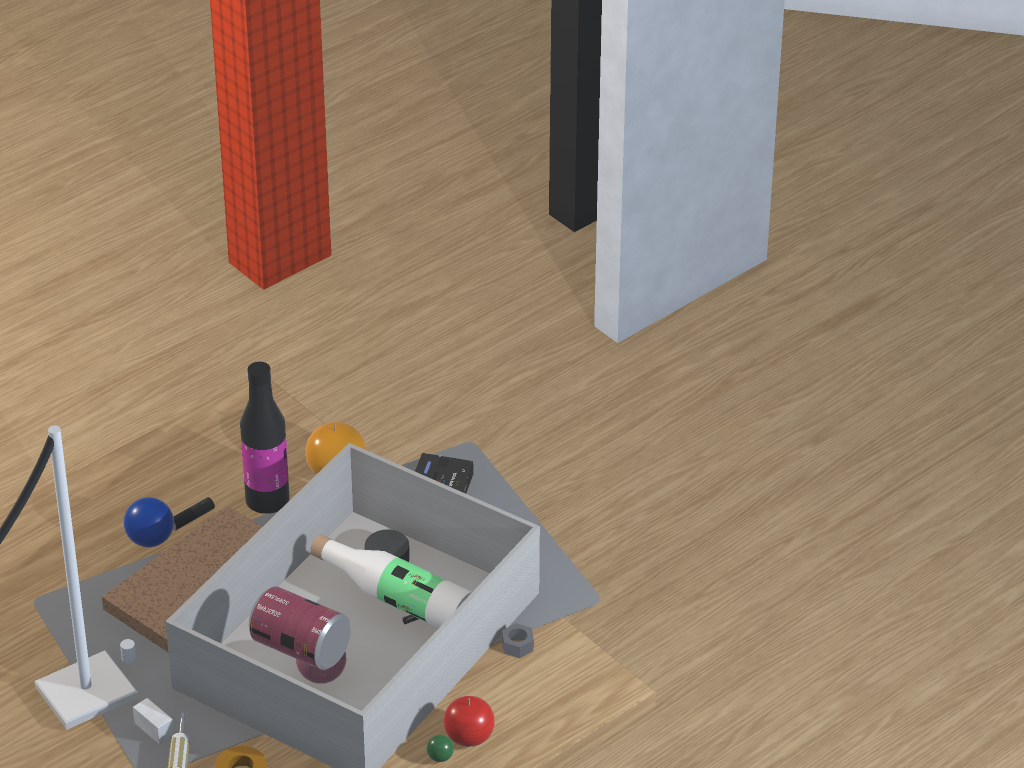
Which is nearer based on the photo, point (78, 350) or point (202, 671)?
point (202, 671)

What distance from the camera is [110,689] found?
13.055 ft

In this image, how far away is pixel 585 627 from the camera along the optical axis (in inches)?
194.82

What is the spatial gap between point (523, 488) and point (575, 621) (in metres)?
0.321

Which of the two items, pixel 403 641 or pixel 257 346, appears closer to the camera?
pixel 403 641

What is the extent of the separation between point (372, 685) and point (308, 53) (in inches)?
65.36

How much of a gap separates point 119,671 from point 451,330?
5.319ft

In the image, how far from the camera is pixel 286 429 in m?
4.383

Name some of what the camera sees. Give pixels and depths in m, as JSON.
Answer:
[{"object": "nut", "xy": [517, 634], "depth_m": 4.063}, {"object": "battery", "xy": [193, 513], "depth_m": 4.229}]

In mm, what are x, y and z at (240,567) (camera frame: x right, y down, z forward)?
(-348, 235, 4029)

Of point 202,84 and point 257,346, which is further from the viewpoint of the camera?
point 202,84

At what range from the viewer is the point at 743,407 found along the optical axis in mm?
5352

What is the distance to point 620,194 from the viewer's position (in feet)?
17.287

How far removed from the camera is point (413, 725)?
3939 millimetres

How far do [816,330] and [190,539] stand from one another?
167.1 centimetres

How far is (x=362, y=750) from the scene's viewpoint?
3842 mm

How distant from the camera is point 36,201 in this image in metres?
5.790

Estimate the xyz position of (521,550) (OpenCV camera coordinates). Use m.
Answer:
(0.012, 0.214, 4.034)
